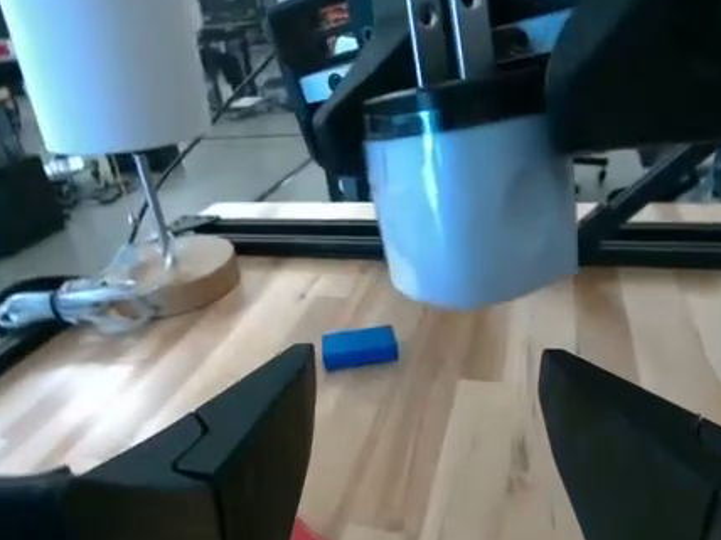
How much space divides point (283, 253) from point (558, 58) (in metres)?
0.62

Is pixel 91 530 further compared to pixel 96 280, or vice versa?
pixel 96 280

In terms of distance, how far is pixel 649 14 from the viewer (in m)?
0.09

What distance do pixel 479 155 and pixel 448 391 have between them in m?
0.36

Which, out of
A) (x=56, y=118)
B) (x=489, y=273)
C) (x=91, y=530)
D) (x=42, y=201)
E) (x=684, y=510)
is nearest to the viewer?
(x=91, y=530)

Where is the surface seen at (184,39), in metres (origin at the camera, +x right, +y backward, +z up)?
(-0.158, -0.501, 0.208)

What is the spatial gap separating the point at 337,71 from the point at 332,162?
0.10 m

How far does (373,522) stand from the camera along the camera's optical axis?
0.32 m

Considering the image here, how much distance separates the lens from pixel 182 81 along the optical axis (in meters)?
0.51

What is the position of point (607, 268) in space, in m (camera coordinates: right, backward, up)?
(0.258, -0.561, 0.002)

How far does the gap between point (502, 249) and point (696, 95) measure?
59mm

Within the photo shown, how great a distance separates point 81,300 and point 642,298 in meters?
0.54

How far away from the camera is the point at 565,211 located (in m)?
0.09

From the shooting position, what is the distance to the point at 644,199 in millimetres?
526

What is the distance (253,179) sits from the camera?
149.10 inches

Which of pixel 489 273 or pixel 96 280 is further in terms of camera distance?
pixel 96 280

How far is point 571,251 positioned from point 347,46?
0.13 metres

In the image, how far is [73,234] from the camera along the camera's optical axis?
355.5cm

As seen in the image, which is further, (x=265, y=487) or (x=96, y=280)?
(x=96, y=280)

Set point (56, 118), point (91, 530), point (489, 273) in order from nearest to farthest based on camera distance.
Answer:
1. point (91, 530)
2. point (489, 273)
3. point (56, 118)

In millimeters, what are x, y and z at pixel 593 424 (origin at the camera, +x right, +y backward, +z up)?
(36, -83, -24)

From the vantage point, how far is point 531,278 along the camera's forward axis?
0.09 metres

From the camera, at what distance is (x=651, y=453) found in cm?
6.8
